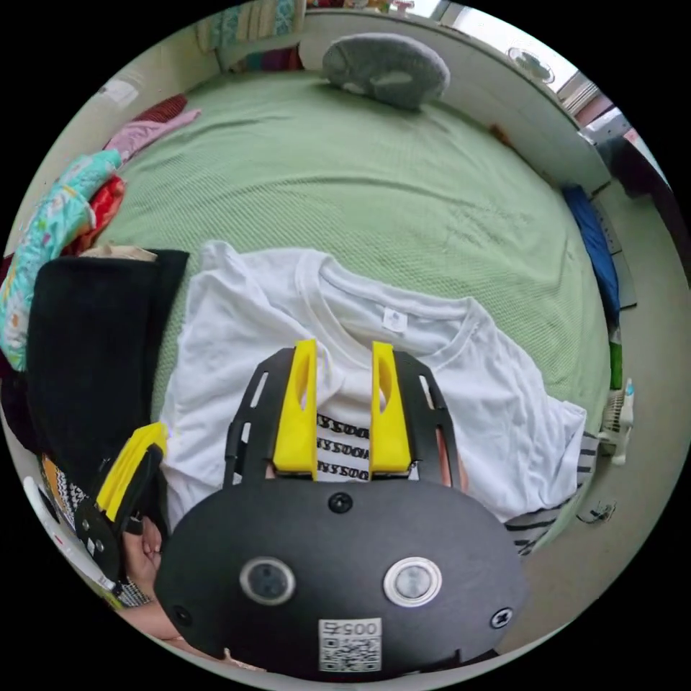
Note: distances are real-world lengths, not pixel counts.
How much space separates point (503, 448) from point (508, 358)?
0.132m

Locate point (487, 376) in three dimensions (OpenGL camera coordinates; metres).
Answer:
(0.190, -0.037, -0.235)

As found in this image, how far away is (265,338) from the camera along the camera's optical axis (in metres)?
0.204

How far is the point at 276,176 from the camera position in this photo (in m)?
0.239

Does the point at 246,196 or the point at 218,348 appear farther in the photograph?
the point at 246,196

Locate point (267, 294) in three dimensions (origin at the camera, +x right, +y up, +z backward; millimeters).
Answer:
(-90, 60, -206)

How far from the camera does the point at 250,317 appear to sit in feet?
0.655

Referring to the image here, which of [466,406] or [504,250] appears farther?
[504,250]

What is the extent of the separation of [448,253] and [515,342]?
0.180 metres

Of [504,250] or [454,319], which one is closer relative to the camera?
[454,319]

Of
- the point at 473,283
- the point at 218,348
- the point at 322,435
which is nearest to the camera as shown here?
the point at 218,348

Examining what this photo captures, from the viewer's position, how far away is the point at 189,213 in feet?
0.705

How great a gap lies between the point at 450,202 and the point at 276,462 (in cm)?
46.1

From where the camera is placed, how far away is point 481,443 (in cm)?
21.5

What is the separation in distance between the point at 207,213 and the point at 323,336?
26.7 cm

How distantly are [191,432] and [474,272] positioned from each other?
1.457 feet

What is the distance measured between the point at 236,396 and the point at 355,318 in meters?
0.157

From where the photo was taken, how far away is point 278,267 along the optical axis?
21.1 centimetres

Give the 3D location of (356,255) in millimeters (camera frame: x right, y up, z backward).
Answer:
(10, 121, -244)

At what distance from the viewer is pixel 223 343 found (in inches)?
7.22

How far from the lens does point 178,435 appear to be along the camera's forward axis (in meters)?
0.170

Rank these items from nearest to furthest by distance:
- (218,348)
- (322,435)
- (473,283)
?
(218,348) < (322,435) < (473,283)

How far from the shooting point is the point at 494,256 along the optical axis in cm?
28.5
